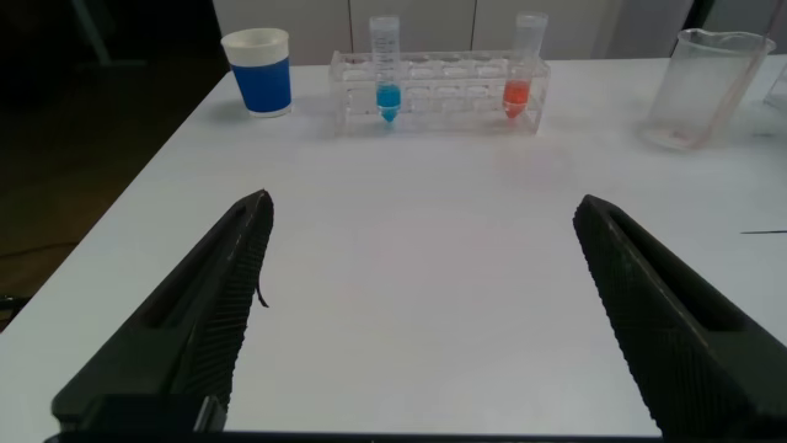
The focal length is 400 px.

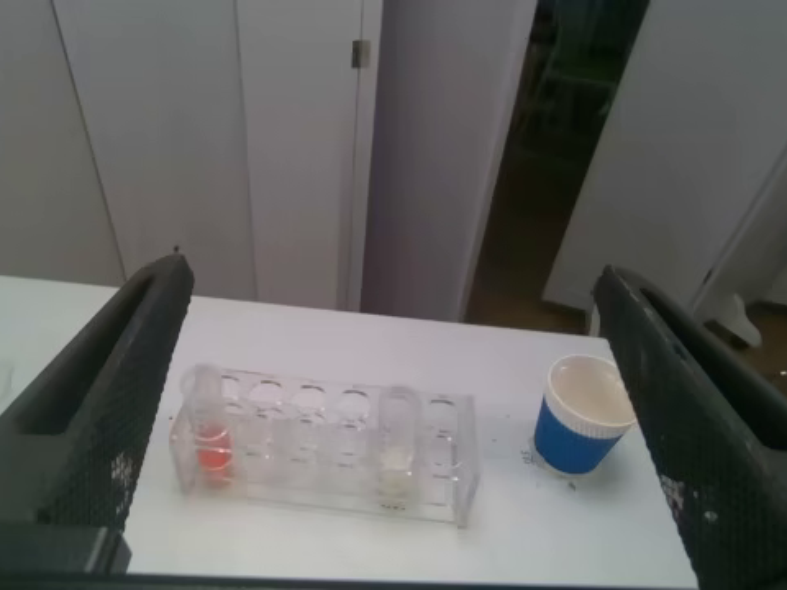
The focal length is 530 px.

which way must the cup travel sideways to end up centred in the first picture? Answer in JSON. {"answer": "right"}
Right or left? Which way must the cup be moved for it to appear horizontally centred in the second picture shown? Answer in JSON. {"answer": "left"}
